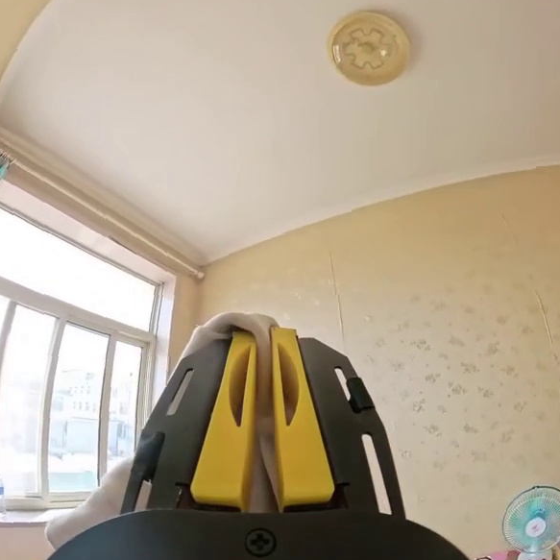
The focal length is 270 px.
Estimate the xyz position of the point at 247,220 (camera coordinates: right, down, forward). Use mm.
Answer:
(-295, -555, 2476)

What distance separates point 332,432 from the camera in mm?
66

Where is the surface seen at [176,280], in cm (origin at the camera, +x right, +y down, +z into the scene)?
(-106.4, -1.5, 265.4)

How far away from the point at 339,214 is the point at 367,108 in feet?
3.092

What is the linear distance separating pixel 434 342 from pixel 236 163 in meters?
1.850

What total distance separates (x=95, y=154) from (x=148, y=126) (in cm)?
52.3

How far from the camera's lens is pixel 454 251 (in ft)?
5.448

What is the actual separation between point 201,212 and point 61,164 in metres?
1.313

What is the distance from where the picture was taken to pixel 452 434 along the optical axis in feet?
4.029

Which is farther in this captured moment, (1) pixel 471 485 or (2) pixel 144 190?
(2) pixel 144 190

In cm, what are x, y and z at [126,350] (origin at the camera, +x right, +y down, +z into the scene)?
(-144.2, 60.6, 219.3)

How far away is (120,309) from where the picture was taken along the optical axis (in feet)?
7.406

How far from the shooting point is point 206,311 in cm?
262.6

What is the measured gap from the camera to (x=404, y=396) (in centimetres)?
145.4

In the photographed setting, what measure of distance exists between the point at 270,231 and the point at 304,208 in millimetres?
416

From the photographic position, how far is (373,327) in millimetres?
1733

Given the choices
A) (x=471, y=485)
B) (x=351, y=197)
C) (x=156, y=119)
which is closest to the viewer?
(x=471, y=485)

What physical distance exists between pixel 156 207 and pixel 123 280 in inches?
30.55

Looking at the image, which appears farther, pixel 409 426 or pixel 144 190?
pixel 144 190

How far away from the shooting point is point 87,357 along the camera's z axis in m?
1.836

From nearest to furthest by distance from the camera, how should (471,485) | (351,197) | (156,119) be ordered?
(471,485), (156,119), (351,197)

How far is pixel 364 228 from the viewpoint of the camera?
6.924 ft

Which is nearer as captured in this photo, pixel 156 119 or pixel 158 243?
pixel 156 119
